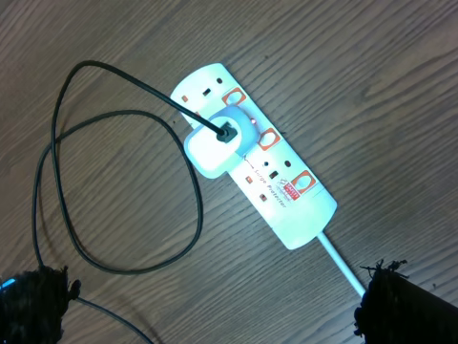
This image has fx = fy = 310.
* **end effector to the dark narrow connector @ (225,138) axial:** 19 cm
